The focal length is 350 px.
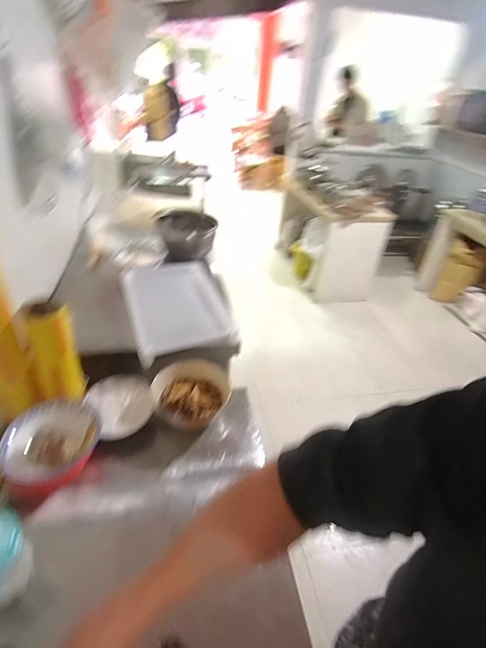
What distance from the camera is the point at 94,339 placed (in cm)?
138.5

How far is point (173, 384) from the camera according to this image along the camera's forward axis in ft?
3.116

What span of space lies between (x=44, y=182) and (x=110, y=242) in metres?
0.586

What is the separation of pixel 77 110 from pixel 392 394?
2.154 meters

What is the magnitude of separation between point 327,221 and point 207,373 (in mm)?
1940

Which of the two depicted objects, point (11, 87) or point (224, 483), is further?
point (11, 87)

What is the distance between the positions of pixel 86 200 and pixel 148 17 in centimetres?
73.8

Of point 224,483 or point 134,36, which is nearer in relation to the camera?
point 224,483

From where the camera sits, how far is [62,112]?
1.423 metres

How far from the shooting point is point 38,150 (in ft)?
3.261

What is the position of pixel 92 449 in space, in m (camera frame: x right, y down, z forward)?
(-0.317, 0.265, 0.741)

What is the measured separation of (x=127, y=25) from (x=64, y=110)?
1.299ft

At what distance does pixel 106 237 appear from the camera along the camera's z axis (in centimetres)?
161.1

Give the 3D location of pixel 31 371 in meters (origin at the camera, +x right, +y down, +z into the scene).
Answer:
(-0.476, 0.108, 0.794)

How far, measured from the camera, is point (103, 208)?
1661 mm

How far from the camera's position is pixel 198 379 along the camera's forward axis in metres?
0.975

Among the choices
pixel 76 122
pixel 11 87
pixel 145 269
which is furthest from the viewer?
pixel 76 122

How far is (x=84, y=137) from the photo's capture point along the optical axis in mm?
1541

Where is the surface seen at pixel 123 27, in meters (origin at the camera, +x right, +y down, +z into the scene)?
(-0.440, -1.096, 1.301)

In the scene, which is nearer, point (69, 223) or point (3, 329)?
point (3, 329)

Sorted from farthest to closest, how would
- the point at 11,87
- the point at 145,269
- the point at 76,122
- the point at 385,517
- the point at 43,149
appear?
the point at 76,122
the point at 145,269
the point at 43,149
the point at 11,87
the point at 385,517

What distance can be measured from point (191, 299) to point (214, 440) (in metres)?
0.483

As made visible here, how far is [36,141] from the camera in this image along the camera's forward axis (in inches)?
38.46
